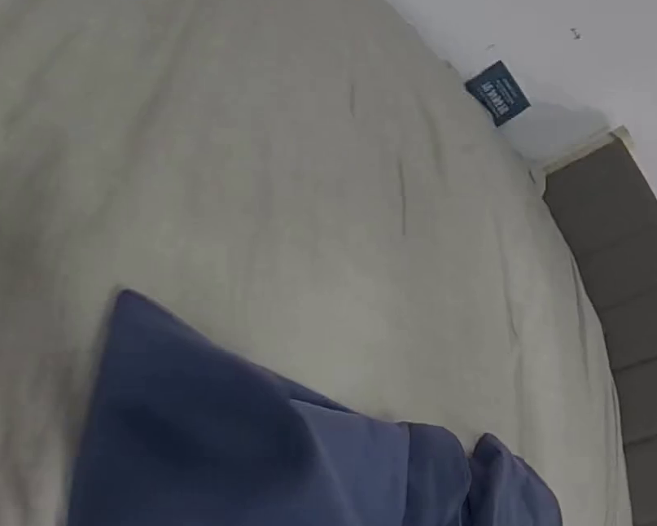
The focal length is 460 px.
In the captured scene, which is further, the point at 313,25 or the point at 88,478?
the point at 313,25

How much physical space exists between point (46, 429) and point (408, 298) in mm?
265

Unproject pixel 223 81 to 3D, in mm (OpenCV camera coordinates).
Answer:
(-60, -110, 260)

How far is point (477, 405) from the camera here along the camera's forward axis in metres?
0.374

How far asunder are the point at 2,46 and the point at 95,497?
0.187 meters

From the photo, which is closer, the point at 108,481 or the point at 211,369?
the point at 108,481

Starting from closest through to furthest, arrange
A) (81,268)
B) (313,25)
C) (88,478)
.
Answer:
(88,478) < (81,268) < (313,25)

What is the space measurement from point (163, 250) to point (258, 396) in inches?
2.85

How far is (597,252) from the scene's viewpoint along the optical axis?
103.3 centimetres

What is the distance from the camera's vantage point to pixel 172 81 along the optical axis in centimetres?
22.6

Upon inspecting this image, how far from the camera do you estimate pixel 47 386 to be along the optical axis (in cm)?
12.5

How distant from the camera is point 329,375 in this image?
0.782 feet

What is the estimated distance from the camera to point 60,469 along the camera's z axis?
0.118m

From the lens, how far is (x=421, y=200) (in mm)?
430

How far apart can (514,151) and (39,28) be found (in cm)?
123.7

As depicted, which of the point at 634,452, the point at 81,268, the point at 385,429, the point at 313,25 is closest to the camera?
the point at 81,268

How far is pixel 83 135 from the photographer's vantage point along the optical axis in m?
0.171

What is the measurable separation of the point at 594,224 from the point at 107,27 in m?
1.174

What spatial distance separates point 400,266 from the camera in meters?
0.347

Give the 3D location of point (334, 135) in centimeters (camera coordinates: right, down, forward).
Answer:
(0.6, -9.6, 34.4)

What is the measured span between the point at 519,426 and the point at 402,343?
233 millimetres

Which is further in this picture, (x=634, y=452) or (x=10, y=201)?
(x=634, y=452)

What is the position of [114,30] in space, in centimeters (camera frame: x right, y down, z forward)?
(-10.7, -12.5, 20.7)
